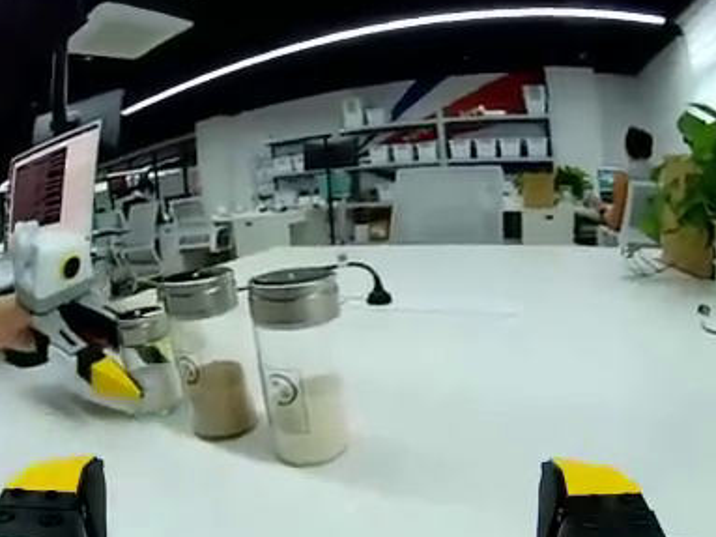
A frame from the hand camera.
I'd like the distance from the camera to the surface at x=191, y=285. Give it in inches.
The surface at x=191, y=285 sits about 9.5 inches away.
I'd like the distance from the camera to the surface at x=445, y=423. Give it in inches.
The surface at x=445, y=423 sits about 10.8 inches away.
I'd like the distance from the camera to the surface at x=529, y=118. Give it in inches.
The surface at x=529, y=118 sits about 172.0 inches away.
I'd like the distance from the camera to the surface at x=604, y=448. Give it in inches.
The surface at x=604, y=448 sits about 8.4 inches away.
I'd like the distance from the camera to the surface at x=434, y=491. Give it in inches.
The surface at x=434, y=491 sits about 8.0 inches away.
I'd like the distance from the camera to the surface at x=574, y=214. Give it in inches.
The surface at x=574, y=214 sits about 100.4 inches away.
